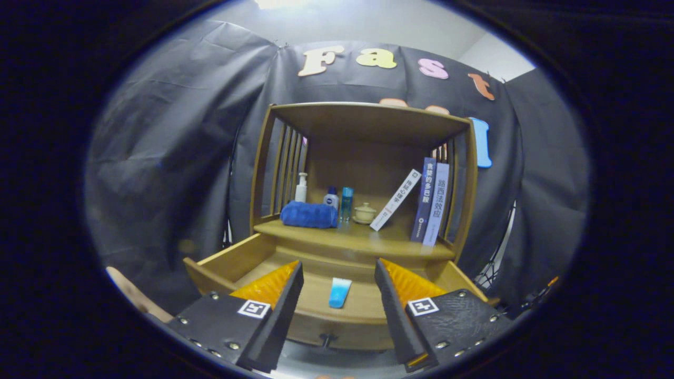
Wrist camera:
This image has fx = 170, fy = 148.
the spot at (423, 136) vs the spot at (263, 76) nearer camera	The spot at (423, 136)
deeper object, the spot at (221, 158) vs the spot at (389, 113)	The spot at (221, 158)
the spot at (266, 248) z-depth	45.0 cm
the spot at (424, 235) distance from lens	43.6 cm
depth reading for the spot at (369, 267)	47.5 cm
